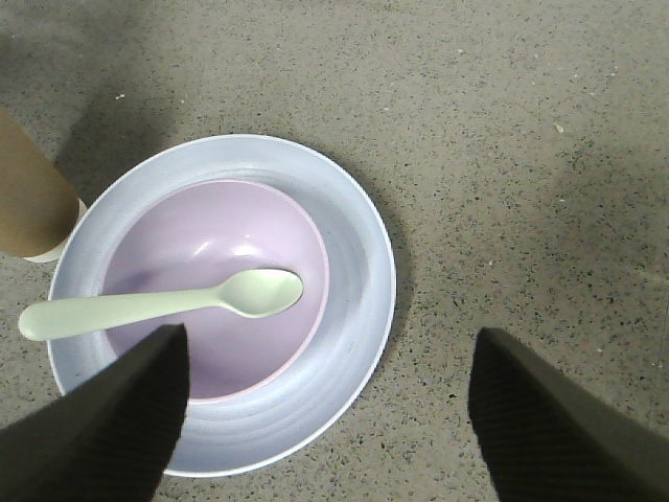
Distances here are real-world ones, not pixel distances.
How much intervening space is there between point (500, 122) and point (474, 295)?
14.2 centimetres

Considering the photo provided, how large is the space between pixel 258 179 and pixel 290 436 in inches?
7.07

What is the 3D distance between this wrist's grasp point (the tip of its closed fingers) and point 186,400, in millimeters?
35

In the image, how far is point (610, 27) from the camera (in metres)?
0.43

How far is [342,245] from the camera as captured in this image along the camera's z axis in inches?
14.04

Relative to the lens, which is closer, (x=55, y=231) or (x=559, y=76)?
(x=55, y=231)

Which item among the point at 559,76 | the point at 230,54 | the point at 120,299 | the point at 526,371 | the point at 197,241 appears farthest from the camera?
the point at 230,54

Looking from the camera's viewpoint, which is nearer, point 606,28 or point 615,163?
point 615,163

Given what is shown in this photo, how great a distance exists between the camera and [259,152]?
378 mm

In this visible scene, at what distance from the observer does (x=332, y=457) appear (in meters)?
0.31

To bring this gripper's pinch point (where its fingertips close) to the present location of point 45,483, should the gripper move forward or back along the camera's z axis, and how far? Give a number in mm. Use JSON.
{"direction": "back", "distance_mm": 59}

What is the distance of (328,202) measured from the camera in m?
0.37

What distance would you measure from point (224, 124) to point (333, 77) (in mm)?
99

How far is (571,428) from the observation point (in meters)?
0.08

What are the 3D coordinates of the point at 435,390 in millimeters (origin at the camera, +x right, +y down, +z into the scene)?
(62, 99, 322)

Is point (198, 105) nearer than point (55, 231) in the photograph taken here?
No

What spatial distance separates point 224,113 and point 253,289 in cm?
16.7

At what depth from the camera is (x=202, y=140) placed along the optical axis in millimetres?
379

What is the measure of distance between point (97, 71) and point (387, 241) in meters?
0.31

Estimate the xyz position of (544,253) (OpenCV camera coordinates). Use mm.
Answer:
(142, 15, 353)

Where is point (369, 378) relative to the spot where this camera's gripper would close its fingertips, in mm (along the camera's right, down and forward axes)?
(20, 55, 178)

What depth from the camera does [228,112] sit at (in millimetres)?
427

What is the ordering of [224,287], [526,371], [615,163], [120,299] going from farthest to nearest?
[615,163] → [224,287] → [120,299] → [526,371]

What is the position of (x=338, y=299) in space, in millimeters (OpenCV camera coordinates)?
(2, 46, 343)

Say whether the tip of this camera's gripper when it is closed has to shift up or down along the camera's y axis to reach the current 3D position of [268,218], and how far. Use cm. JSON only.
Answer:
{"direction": "up", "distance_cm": 3.9}

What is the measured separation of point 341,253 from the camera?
355 mm

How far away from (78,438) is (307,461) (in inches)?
10.44
